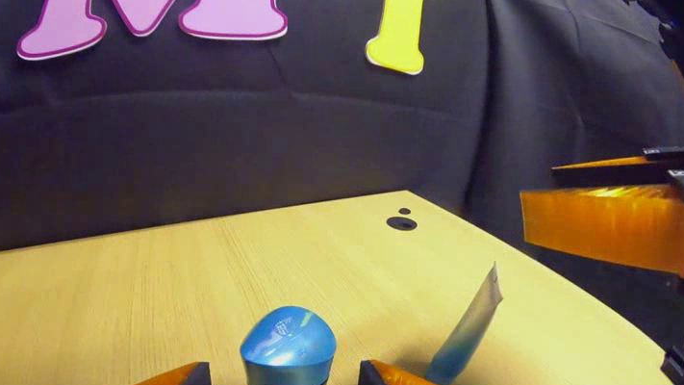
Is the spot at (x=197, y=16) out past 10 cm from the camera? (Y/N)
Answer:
Y.
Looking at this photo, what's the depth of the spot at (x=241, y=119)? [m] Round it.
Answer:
Roughly 0.41 m.
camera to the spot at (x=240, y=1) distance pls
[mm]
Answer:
Roughly 319 mm.
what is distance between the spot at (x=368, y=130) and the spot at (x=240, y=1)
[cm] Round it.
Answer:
Roughly 33 cm.
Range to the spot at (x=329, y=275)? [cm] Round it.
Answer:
Roughly 39 cm.
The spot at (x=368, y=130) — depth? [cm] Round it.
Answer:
Roughly 55 cm.
